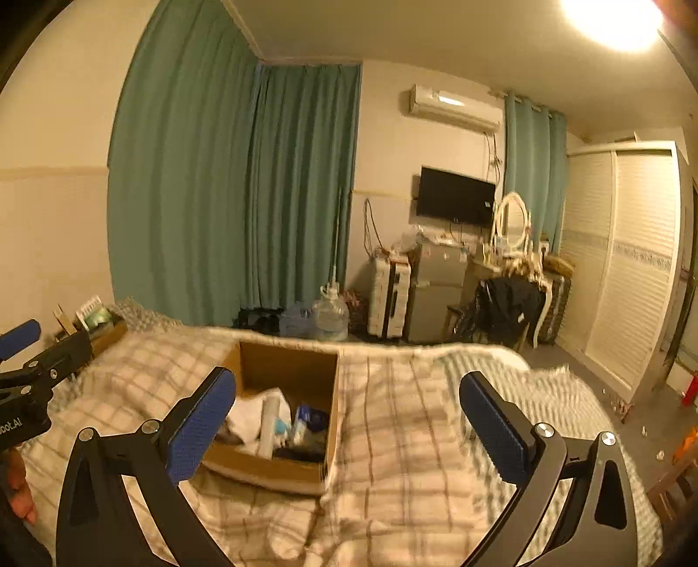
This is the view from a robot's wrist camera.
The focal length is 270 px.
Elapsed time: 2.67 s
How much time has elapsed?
2.67 s
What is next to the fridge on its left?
A white suitcase stands to the left of the fridge.
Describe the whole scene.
A bedroom is seen from above a bed with a plaid cover, where an open cardboard box holds assorted items. Dark gripper jaws with blue pads reach in from the bottom, and part of another gripper and a hand show at the left edge. Behind the bed are green curtains, a wall-mounted TV, an air conditioner, a small fridge, a suitcase and a white wardrobe.
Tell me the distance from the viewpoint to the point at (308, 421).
0.36 meters
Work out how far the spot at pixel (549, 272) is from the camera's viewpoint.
2.07 meters
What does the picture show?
It shows a bedroom with an open box of items on a plaid-covered bed and gripper jaws in the foreground.
